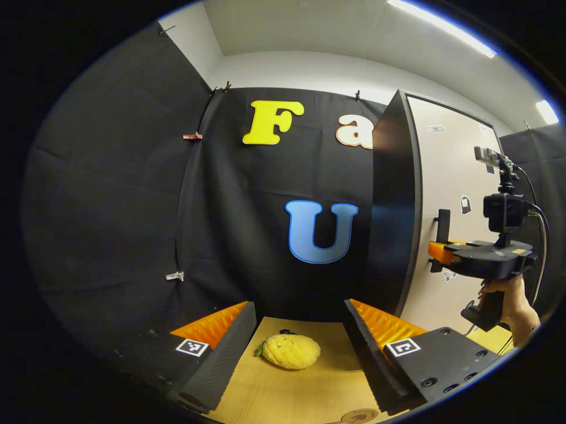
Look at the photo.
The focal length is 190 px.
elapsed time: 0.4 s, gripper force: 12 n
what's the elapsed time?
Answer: 0.4 s
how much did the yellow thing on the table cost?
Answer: i can't tell its price from a photo.
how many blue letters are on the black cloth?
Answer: just one
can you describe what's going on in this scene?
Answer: a gripper with black and orange fingers is pointed at a wooden surface with a yellow, pineapple-like object on it. behind it, black cloth hangs on the walls with big colourful letters on it. on the right, a hand is holding another device in front of a pale panel with a dark side.
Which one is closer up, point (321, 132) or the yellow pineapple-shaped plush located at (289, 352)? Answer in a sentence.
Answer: The yellow pineapple-shaped plush located at (289, 352) is closest.
